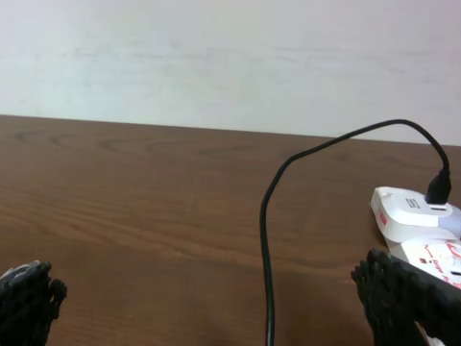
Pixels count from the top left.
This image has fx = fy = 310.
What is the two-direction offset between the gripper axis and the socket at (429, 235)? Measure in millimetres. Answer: right: 227 millimetres; down: 111 millimetres
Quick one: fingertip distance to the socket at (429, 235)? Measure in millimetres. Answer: 309 millimetres
